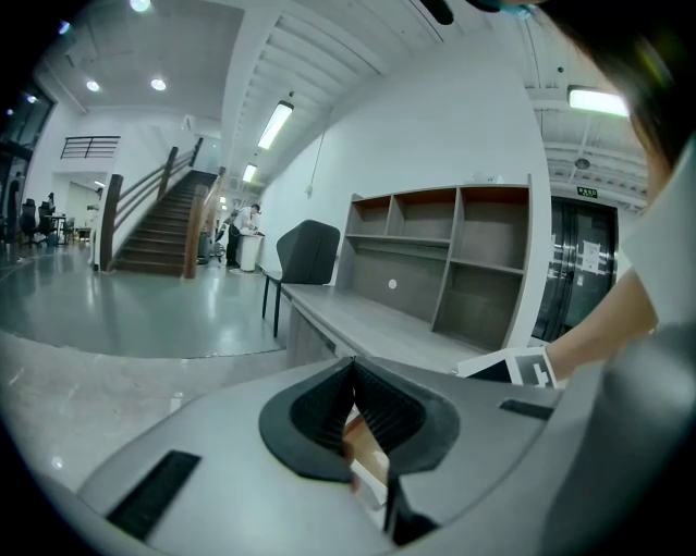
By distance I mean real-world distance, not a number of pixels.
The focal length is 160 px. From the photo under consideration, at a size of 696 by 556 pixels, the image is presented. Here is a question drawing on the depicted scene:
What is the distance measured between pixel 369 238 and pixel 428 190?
37.7 cm

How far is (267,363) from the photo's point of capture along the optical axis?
0.838m

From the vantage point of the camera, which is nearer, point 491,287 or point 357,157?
point 491,287

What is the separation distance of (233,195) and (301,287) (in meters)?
4.453

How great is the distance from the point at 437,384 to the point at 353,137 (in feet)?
5.610

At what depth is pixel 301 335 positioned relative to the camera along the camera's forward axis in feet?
2.926

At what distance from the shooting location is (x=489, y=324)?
50.1 centimetres

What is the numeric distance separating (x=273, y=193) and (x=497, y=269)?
3.736 meters

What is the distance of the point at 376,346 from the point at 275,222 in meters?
2.966

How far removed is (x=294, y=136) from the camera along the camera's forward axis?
7.388 feet

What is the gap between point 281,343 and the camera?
1.029 meters

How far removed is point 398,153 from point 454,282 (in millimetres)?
825

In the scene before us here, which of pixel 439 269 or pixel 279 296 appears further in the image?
pixel 279 296

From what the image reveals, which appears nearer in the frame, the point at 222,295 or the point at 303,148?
the point at 222,295

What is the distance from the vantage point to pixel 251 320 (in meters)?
1.224

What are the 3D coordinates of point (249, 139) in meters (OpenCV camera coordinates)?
(-1.857, -2.619, 2.277)

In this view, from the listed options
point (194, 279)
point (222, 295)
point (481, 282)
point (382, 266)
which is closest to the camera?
point (481, 282)

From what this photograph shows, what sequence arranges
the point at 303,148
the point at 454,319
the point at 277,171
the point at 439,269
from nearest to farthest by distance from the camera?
the point at 454,319
the point at 439,269
the point at 303,148
the point at 277,171

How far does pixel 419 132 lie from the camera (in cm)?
71.6

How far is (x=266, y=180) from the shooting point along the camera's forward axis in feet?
11.992

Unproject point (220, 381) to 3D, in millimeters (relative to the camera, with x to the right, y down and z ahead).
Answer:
(-638, 522, 623)

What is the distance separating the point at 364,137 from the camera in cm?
107.9

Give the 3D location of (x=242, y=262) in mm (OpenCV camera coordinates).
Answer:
(-2113, -303, 2959)
